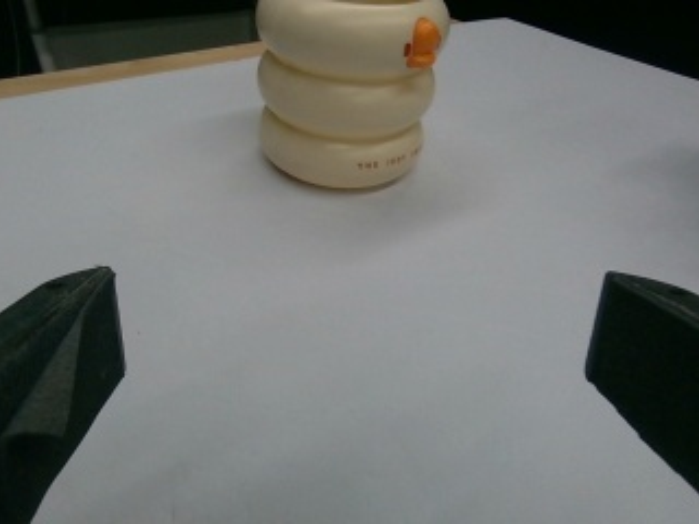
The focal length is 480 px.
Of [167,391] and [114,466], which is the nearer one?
[114,466]

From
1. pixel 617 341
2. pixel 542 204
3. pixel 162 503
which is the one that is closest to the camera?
pixel 617 341

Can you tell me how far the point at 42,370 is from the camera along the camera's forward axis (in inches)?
2.45

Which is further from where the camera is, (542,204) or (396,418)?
(542,204)

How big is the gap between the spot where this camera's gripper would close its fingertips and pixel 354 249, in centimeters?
13.0

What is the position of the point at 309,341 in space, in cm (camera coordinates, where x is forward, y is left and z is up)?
(19.5, 1.7, -3.3)

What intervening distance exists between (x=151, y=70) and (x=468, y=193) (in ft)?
1.091

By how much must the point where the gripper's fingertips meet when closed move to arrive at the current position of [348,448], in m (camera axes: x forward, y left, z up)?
(0.048, 0.000, -0.056)

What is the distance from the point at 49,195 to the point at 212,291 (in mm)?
123

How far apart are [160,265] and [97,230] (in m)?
0.045

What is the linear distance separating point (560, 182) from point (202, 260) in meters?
0.234

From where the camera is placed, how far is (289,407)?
17.1 centimetres

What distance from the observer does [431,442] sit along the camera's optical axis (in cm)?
16.8

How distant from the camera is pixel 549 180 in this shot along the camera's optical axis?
0.320 meters

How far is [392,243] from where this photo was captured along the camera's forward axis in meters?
0.251

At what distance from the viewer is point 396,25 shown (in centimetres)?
22.4

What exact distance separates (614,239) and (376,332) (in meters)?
0.161

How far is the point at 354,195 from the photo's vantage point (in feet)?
0.923

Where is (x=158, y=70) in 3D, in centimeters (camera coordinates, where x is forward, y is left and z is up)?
(44.3, 18.5, 18.5)

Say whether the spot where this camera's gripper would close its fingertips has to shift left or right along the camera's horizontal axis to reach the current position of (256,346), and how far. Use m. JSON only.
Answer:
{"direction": "left", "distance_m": 0.037}

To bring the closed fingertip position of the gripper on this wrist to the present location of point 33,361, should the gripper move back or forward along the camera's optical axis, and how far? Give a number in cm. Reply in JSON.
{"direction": "back", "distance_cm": 5.3}

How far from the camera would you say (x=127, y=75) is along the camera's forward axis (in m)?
0.431

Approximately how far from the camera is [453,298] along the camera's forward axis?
225 mm

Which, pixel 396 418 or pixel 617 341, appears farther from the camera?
pixel 396 418

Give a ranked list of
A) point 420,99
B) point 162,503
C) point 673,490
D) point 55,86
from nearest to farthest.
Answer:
point 162,503, point 673,490, point 420,99, point 55,86

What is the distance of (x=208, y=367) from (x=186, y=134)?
199 mm

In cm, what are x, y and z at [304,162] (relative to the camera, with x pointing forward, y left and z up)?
(26.7, 2.6, 5.6)
